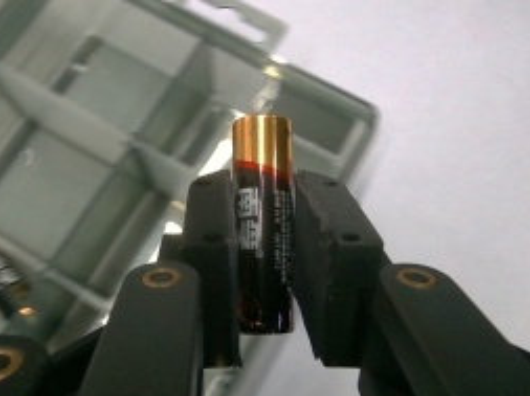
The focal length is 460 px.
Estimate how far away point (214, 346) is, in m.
0.088
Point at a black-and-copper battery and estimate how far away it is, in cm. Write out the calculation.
Location: (262, 130)
Edge pixels: (262, 116), (262, 332)
Apparent size = 332 - 116 = 216 px
Real size: about 4.7 cm
Distance from the camera = focal length * real size / apparent size = 460 * 4.7 / 216 = 10.0 cm
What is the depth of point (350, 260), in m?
0.081
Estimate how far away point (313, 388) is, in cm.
16.8
